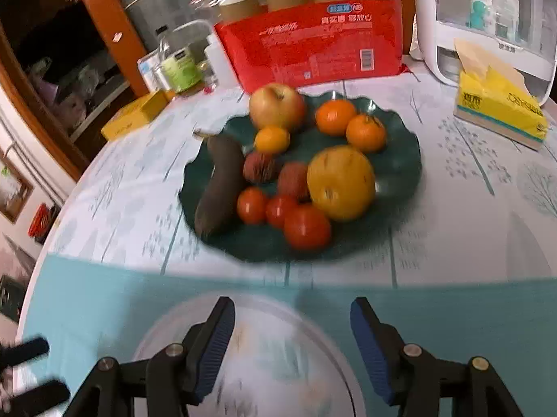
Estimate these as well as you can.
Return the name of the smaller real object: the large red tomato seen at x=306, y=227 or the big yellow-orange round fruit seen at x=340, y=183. The large red tomato.
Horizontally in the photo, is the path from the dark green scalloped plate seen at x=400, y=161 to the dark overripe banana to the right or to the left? Left.
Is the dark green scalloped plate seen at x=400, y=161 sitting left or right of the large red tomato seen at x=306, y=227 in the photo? Right.
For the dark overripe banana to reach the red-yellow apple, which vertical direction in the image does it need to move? Up.
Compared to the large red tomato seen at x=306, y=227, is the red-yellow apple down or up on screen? Up.
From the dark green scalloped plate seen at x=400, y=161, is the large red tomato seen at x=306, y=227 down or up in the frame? Down.
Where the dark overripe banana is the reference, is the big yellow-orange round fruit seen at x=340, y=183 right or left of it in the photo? Right.
